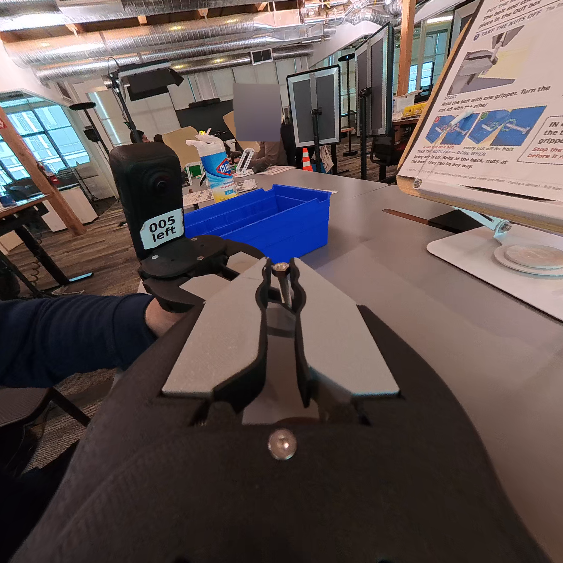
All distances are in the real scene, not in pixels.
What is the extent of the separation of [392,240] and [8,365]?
58.5cm

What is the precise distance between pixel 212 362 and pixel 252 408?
18.6cm

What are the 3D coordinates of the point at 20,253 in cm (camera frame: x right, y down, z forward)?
(-445.2, -47.4, 403.7)

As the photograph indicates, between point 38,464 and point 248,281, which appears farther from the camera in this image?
point 38,464

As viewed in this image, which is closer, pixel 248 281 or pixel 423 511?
pixel 423 511

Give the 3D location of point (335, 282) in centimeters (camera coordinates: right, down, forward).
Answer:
(8.5, 0.1, 37.4)

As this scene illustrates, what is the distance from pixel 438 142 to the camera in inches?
12.44

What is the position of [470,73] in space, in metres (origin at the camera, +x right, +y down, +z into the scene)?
(0.232, -0.256, 0.291)

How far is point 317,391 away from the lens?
0.071 m

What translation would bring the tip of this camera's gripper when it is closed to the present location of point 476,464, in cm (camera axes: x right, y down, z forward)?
(4.2, 5.3, -10.3)

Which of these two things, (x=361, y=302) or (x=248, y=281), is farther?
(x=361, y=302)

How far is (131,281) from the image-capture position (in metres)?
2.312

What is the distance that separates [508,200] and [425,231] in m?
0.239

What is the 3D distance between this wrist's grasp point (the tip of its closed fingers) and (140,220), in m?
0.120

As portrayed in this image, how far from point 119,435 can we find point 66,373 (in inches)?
14.43

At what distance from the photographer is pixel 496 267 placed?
0.326m

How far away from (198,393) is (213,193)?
2.659ft

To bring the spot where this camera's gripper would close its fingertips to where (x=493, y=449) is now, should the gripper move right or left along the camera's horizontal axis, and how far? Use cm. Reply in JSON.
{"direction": "right", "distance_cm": 15.2}

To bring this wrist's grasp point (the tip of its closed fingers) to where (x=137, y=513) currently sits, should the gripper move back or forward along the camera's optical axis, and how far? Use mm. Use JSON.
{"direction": "back", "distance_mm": 112}

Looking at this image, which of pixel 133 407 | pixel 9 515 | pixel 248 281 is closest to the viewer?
pixel 133 407

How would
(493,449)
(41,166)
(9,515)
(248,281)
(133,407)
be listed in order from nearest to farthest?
(133,407) < (248,281) < (493,449) < (9,515) < (41,166)

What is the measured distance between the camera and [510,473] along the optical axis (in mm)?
158

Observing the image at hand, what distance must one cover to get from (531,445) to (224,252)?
0.273 meters

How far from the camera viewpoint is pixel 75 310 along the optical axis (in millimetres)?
301

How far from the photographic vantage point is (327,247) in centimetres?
47.8

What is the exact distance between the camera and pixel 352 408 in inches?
2.37

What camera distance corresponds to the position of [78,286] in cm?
245.8
